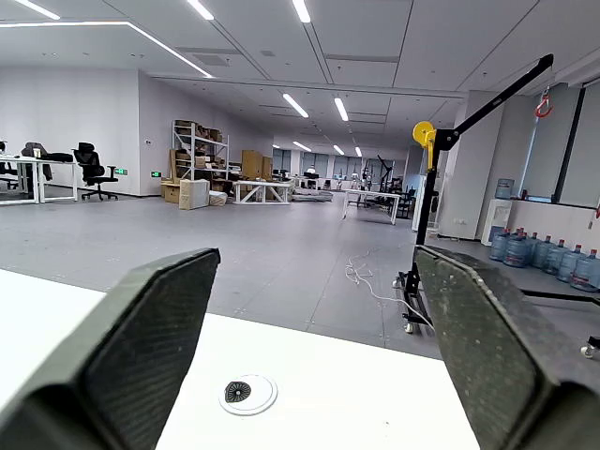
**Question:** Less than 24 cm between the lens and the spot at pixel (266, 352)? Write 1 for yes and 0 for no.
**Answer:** 0

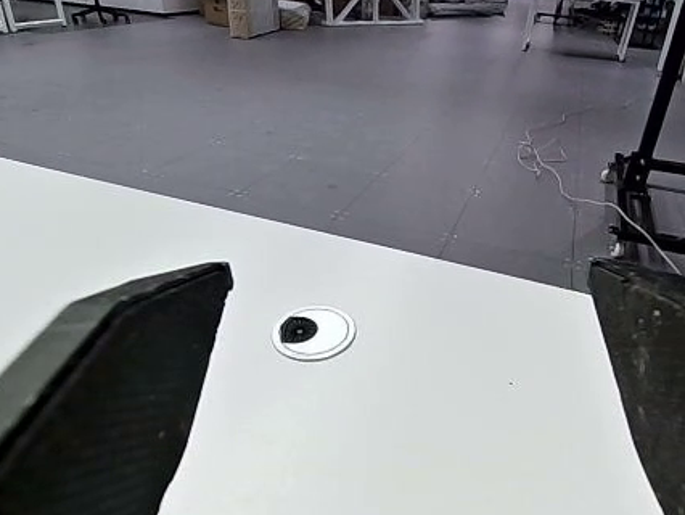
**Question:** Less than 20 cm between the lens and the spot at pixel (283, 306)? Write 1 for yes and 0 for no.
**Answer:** 0

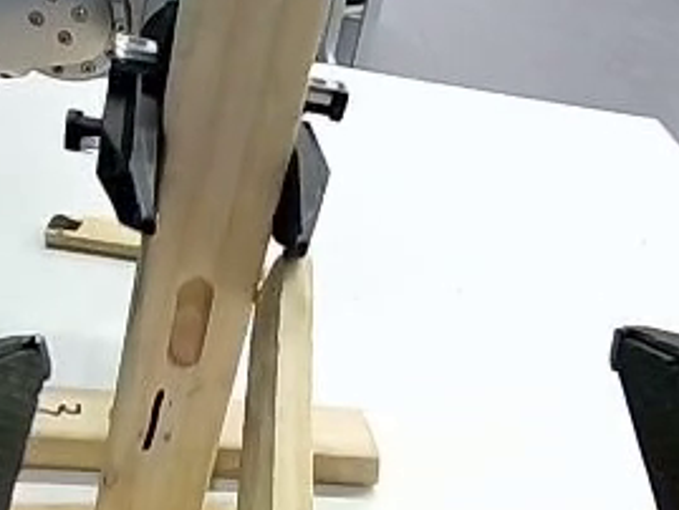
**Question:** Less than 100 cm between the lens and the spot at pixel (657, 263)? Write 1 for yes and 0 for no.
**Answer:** 1

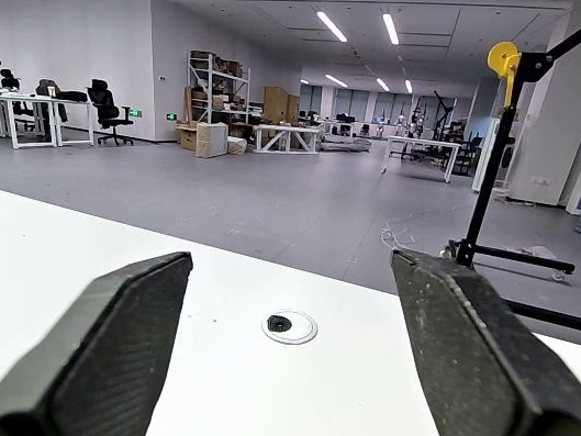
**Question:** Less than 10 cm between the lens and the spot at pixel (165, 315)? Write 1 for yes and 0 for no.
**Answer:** 1

